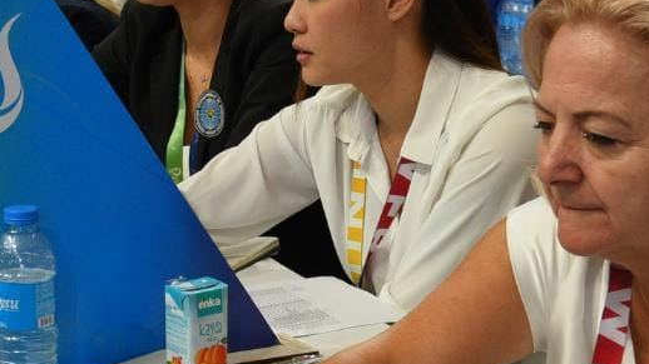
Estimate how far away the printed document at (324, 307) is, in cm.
206.6
